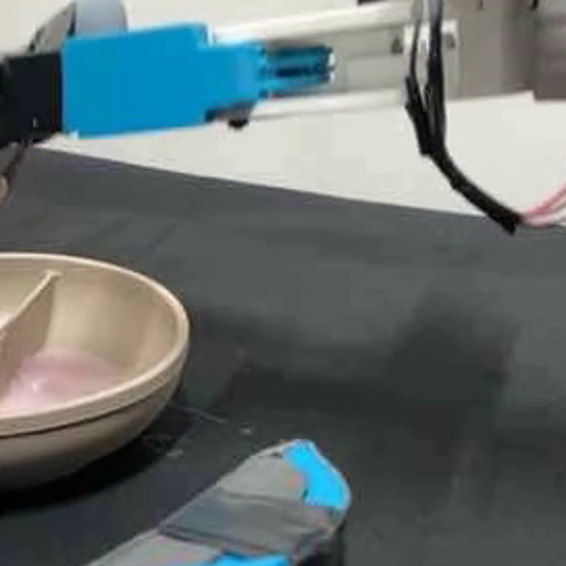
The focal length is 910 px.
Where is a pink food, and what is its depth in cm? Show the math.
Position in the image: (55, 377)
Opposite edges: (6, 389), (109, 364)
Size in the image = √((109 - 6)² + (389 - 364)²) = 106 px
True size ≈ 5.2 cm
Depth = focal length × true size / size in the image = 910 × 5.2 / 106 = 44.6 cm
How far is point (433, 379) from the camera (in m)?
0.453
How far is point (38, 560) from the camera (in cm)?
34.5
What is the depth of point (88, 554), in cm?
34.7
